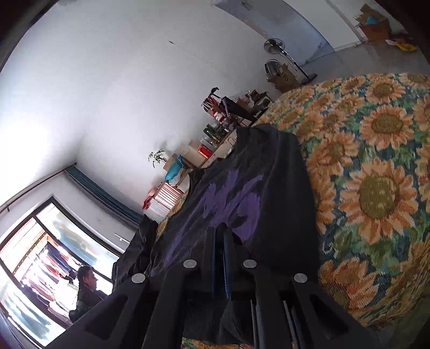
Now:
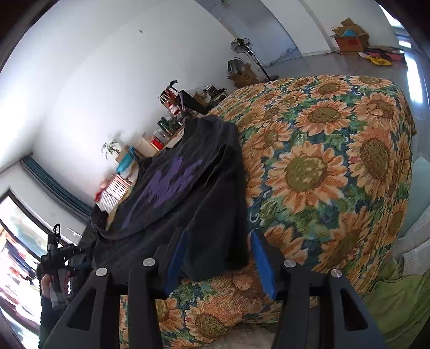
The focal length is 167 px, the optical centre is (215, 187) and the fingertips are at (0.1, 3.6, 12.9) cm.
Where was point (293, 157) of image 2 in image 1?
[364, 176]
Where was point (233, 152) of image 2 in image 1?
[297, 167]
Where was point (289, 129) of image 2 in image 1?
[355, 141]
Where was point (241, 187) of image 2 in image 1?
[311, 211]
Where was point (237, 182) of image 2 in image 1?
[306, 204]
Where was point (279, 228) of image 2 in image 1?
[354, 261]
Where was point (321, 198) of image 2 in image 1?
[395, 227]
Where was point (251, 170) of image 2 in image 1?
[320, 190]
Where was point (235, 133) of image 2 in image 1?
[296, 145]
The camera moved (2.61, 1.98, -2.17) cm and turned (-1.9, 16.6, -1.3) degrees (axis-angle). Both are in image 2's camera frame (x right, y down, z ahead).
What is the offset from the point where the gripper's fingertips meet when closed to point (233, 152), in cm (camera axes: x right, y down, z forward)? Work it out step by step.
Same point in image 1: (297, 167)
Lens distortion: too large to triangulate
Estimated depth ≈ 24.8 cm
Right of the camera = (x - centre x) × depth / focal length = (233 - 215) × 24.8 / 167 = 2.7 cm
Down from the camera = (y - centre y) × depth / focal length = (152 - 187) × 24.8 / 167 = -5.2 cm
From the fingertips = (right, down, depth) - fingertips = (2.7, -5.2, 24.8) - (0.1, 3.6, 12.9) = (2.6, -8.8, 11.9) cm
Between the fingers? no
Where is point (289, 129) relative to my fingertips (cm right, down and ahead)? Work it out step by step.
Same point in image 1: (355, 141)
Lens distortion: too large to triangulate
Estimated depth ≈ 21.6 cm
Right of the camera ≈ 10.9 cm
Down from the camera ≈ -8.6 cm
From the fingertips = (right, down, depth) - fingertips = (10.9, -8.6, 21.6) - (0.1, 3.6, 12.9) = (10.8, -12.2, 8.7) cm
Between the fingers? no
